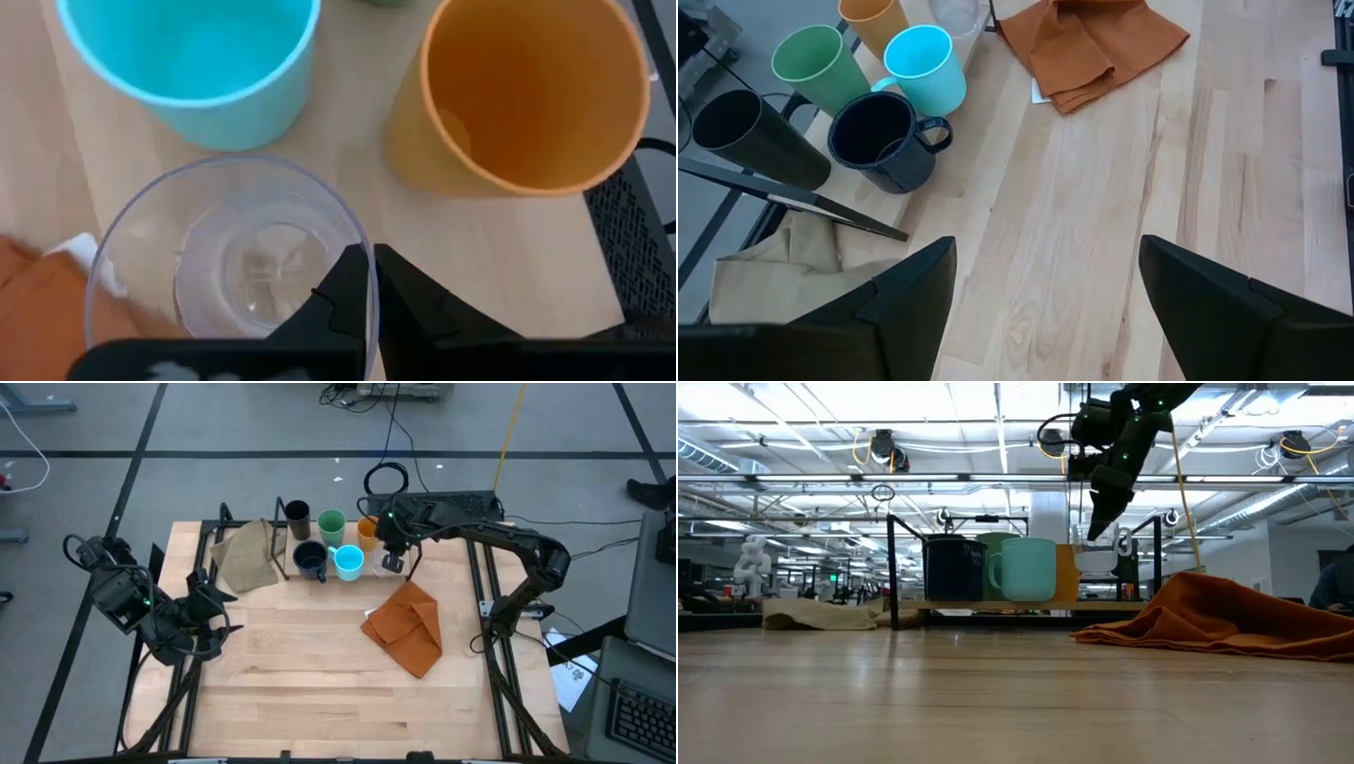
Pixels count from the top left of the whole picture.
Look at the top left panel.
From the lens, the orange cup near (528, 90) is about 16.5 centimetres away.
The range from the camera to the white slip near (75, 252) is 23.4 centimetres.
Between the orange cup near (528, 90) and the light blue mug near (190, 55), the distance is 17.2 centimetres.
The distance separating pixel (411, 9) and the white slip near (75, 252) is roughly 26.1 centimetres.
As far as I can tell, the light blue mug near (190, 55) is 20.5 centimetres from the camera.
